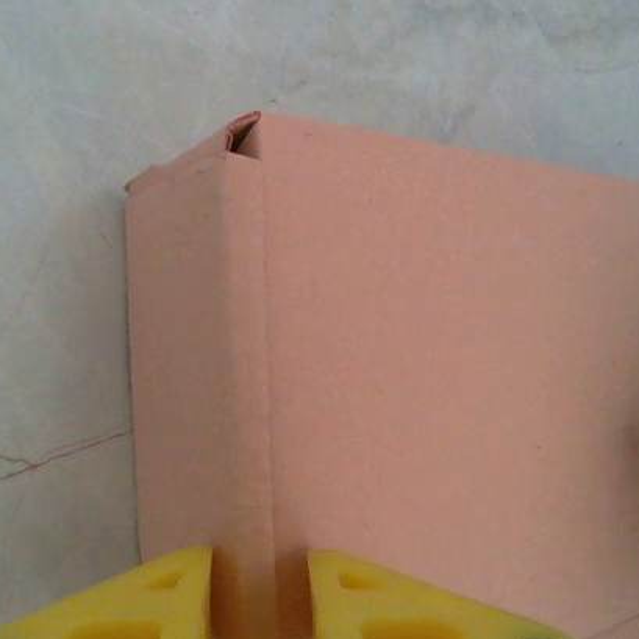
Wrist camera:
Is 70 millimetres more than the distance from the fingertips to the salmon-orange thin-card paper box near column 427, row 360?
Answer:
yes
